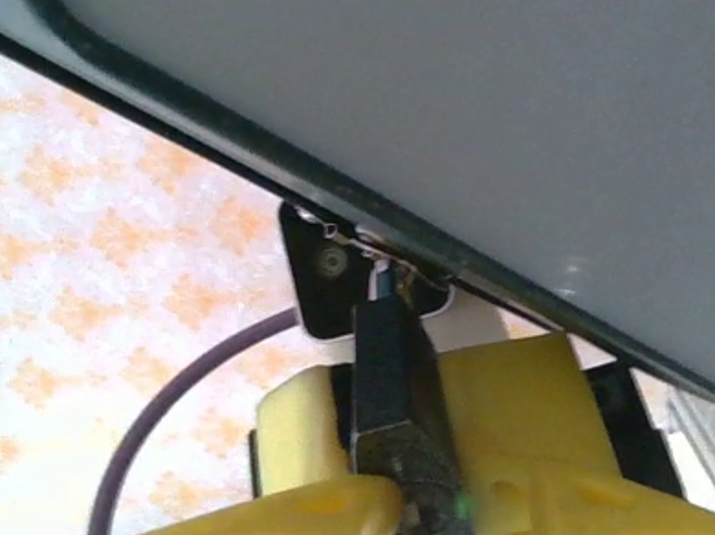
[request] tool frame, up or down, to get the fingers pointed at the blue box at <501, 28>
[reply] up
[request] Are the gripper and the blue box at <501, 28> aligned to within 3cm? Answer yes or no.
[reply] no
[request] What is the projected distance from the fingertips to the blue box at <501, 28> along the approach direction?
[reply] 1.2cm
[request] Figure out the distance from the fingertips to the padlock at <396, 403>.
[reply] 1.6cm
